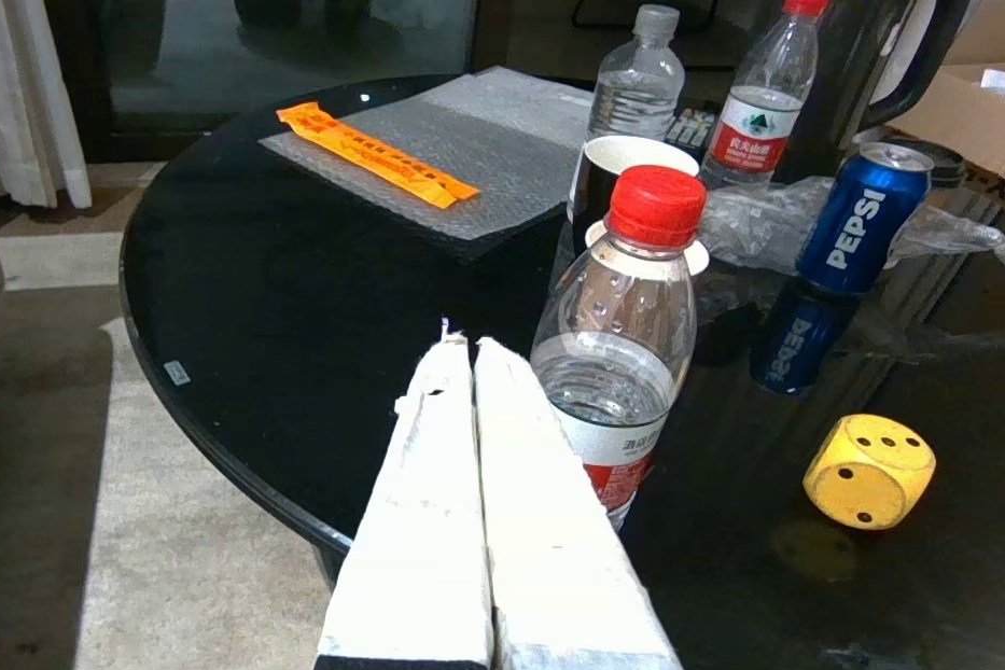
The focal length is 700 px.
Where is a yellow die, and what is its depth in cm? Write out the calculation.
Pixel: (869, 472)
Edges: (839, 522), (899, 423)
Apparent size = sqrt((899 - 839)^2 + (522 - 423)^2) = 116 px
Real size: about 6.6 cm
Distance = focal length * real size / apparent size = 700 * 6.6 / 116 = 39.8 cm
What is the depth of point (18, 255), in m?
1.360
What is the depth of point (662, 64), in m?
0.564
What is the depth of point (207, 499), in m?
0.937
